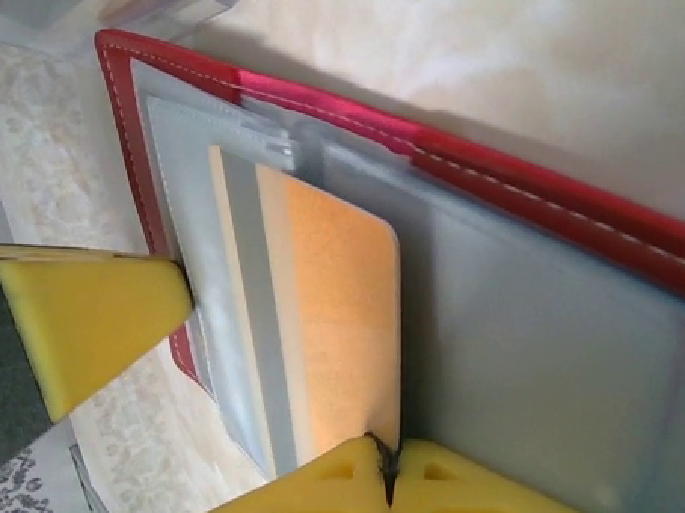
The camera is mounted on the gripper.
Give me the range from the camera to the orange card at pixel x=337, y=305. Answer in cm.
Answer:
The distance from the camera to the orange card at pixel x=337, y=305 is 9.4 centimetres.
Figure out the depth difference between the spot at x=139, y=385 and the closer spot at x=362, y=27
Answer in cm.
Answer:
The depth gap between the spot at x=362, y=27 and the farther spot at x=139, y=385 is 19.5 centimetres.
Give the depth of the spot at x=610, y=383 relative to the camera. Answer in cm.
Answer:
The picture puts the spot at x=610, y=383 at a depth of 6.3 centimetres.
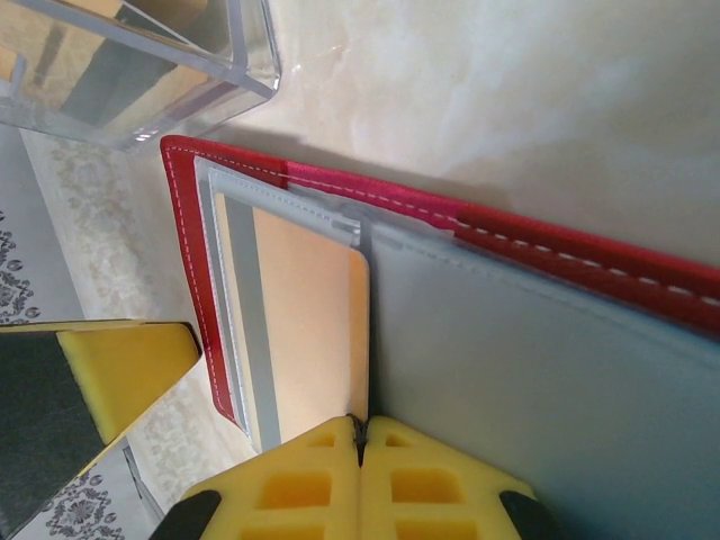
Give me the range from the camera to the tan card at pixel x=303, y=327. Answer in cm.
Answer:
The distance from the camera to the tan card at pixel x=303, y=327 is 9.5 centimetres.
Give the depth of the spot at x=287, y=341 relative to the camera. Answer in cm.
Answer:
The picture puts the spot at x=287, y=341 at a depth of 10.2 centimetres.
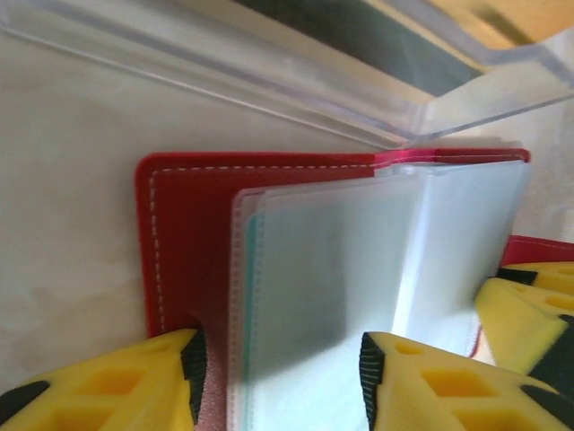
Give me the range from the camera to the plastic sleeves at pixel x=359, y=260. Answer in cm.
Answer:
The distance from the camera to the plastic sleeves at pixel x=359, y=260 is 10.5 centimetres.
Give the depth of the spot at x=569, y=119 relative to the camera. Answer in cm.
Answer:
The picture puts the spot at x=569, y=119 at a depth of 16.4 centimetres.
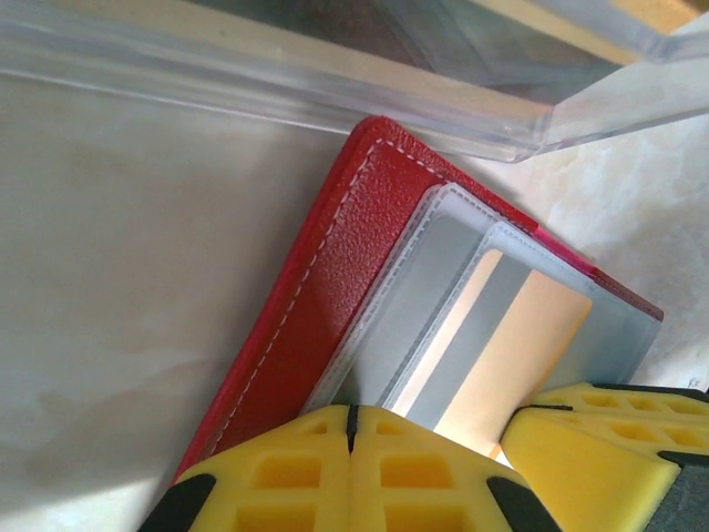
Give me the range from the camera to the holder at pixel x=316, y=300. Answer in cm.
Answer:
The distance from the camera to the holder at pixel x=316, y=300 is 7.8 centimetres.
Give the depth of the spot at x=65, y=316 relative to the camera. Answer in cm.
Answer:
The picture puts the spot at x=65, y=316 at a depth of 6.7 centimetres.
